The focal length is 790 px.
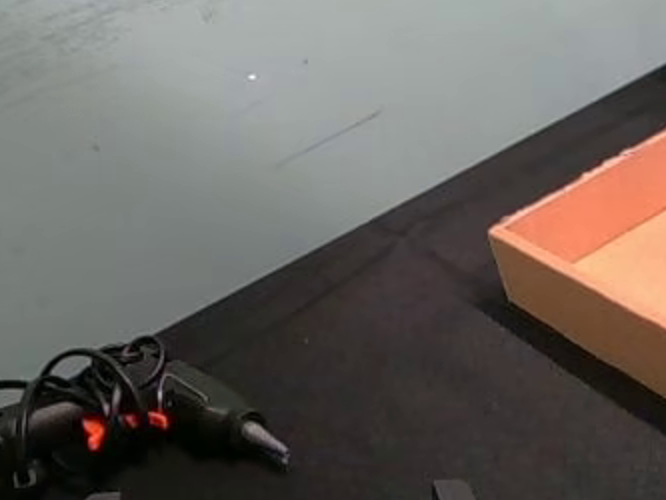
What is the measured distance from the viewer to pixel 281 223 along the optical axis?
78.1 centimetres

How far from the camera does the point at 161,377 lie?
1.200 feet

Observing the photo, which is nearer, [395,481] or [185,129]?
[395,481]

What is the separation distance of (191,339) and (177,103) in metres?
0.318

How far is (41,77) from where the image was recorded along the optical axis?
64.0 centimetres

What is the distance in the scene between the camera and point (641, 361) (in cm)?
30.8

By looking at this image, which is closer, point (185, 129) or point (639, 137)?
point (639, 137)

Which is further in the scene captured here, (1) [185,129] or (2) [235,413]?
(1) [185,129]

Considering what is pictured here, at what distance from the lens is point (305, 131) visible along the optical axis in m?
0.755

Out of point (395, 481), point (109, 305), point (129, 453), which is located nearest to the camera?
point (395, 481)

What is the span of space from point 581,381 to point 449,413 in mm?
53

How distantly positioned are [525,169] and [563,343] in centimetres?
16.5

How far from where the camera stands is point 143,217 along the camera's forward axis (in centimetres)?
72.0

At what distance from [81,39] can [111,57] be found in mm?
30

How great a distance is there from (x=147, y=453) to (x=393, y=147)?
49.8cm

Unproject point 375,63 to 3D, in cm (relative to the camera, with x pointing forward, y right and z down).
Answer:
(76.0, 3.9, -18.1)

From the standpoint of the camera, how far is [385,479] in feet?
1.032

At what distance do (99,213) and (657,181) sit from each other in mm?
478

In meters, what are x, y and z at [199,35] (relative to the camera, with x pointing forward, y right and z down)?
(0.682, -0.119, -0.191)

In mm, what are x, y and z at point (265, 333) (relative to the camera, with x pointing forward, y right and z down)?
(424, -37, 44)

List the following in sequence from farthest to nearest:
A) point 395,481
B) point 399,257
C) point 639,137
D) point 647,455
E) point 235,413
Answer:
point 639,137, point 399,257, point 235,413, point 395,481, point 647,455

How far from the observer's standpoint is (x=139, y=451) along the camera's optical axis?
14.61 inches

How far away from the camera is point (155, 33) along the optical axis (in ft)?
2.183
